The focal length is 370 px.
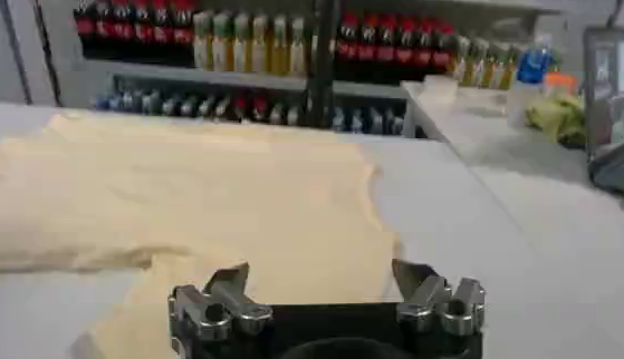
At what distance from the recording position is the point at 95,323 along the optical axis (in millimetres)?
291

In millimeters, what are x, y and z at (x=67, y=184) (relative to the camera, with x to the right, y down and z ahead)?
(-316, 7, 476)

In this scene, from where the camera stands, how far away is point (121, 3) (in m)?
1.356

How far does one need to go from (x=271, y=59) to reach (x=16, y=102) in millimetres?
1677

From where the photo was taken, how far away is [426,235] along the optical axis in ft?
1.459

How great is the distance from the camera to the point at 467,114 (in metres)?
0.962

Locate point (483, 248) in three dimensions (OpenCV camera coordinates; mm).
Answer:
(203, 81, 431)

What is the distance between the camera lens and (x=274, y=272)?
1.191 feet

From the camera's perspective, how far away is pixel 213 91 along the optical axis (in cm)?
165.0

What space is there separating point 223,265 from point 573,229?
457 mm

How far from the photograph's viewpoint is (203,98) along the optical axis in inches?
63.34

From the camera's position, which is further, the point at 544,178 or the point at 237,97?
the point at 237,97

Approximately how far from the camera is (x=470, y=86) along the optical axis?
1424mm

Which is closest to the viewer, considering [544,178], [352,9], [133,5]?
[544,178]

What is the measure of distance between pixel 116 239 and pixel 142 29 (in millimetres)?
1227

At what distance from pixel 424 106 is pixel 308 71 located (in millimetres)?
565

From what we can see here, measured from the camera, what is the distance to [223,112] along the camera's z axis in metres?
1.493

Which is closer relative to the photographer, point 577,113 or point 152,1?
point 577,113

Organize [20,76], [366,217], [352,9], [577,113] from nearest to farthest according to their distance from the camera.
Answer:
[366,217] → [577,113] → [352,9] → [20,76]

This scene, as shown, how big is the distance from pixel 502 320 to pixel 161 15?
4.762 ft

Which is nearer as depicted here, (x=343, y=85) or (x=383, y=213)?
(x=383, y=213)

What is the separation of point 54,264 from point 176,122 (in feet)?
1.358

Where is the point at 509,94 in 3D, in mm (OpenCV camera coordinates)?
(508, -219, 951)
